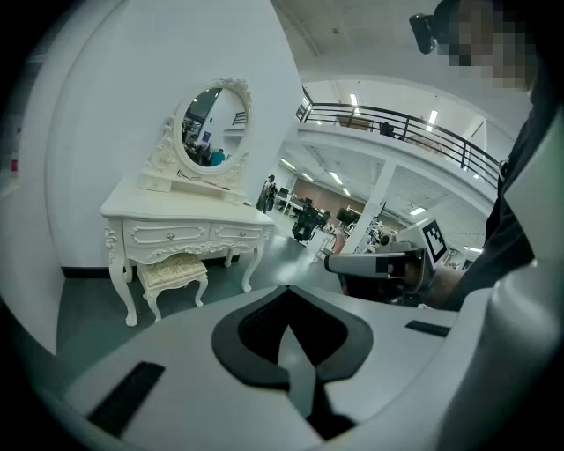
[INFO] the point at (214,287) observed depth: 101cm
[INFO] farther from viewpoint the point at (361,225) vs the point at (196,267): The point at (361,225)
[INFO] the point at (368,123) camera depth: 219cm
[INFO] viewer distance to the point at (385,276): 13cm
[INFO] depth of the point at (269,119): 93cm
